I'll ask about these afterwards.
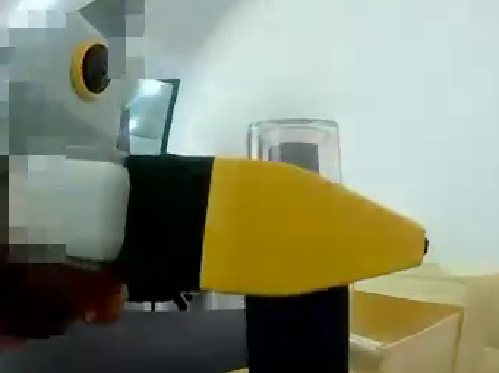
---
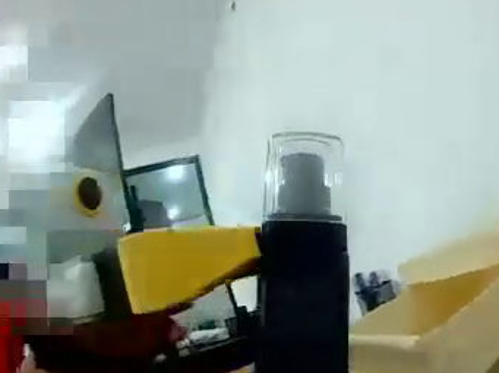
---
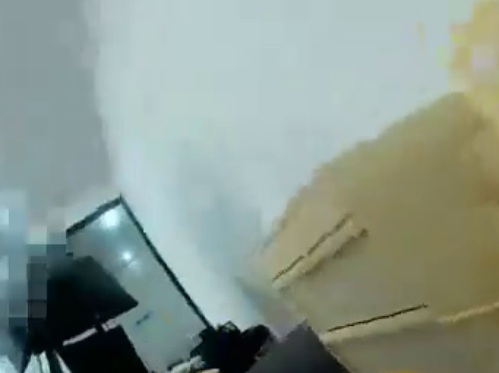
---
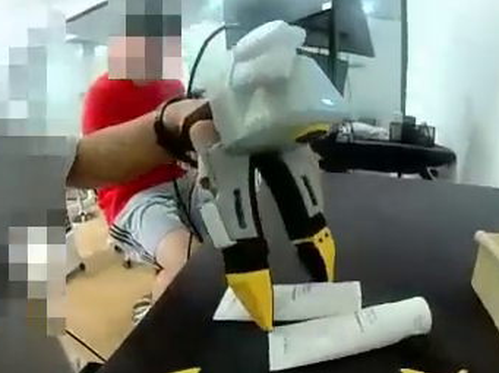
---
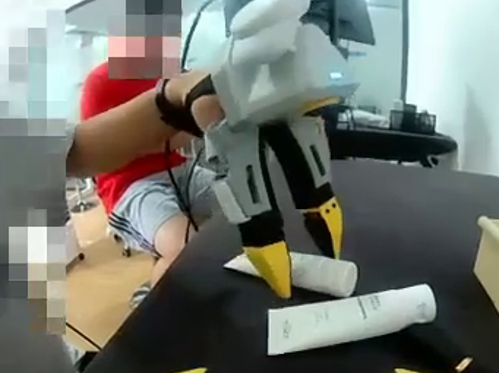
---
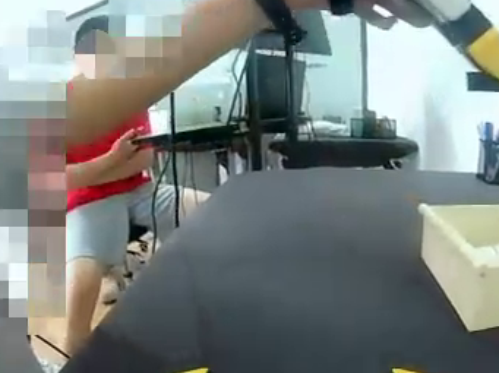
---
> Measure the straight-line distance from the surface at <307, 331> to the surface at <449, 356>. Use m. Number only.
0.099
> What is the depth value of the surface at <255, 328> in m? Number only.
0.202
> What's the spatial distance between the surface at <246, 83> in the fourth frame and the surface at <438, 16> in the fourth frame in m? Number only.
1.731
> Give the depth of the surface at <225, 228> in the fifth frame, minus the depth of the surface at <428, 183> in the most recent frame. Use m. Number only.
-0.204
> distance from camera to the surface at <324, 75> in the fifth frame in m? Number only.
0.155
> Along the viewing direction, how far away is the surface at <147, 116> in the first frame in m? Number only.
2.497
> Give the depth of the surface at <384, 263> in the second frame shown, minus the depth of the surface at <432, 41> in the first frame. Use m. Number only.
0.166
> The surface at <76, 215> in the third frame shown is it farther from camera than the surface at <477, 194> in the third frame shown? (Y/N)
Y.
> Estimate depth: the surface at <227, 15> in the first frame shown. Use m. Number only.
1.827
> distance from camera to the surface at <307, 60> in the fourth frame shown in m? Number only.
0.175
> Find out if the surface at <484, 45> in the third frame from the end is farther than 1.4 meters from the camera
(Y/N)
N.
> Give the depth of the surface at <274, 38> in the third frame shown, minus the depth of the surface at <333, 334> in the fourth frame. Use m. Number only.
0.317
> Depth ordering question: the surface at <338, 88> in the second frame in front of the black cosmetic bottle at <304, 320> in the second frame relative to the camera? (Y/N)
N.
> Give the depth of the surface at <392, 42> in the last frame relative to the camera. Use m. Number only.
1.520
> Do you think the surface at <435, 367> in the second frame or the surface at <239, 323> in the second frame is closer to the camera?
surface at <435, 367> in the second frame
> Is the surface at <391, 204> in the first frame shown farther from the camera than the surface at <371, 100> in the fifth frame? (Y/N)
N.
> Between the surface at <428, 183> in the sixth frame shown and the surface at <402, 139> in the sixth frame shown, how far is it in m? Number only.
0.860
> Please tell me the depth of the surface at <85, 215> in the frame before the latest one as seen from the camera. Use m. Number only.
2.664
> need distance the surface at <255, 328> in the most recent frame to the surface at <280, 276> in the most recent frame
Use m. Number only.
0.074
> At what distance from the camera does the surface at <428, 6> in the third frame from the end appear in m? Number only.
1.438
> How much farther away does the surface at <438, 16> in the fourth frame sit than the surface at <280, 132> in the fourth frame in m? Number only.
1.099
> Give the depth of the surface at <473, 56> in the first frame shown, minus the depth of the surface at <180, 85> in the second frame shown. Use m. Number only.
-1.631
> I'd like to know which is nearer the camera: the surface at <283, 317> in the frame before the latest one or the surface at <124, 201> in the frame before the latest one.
surface at <283, 317> in the frame before the latest one
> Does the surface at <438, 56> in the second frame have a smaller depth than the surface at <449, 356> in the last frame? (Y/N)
N.
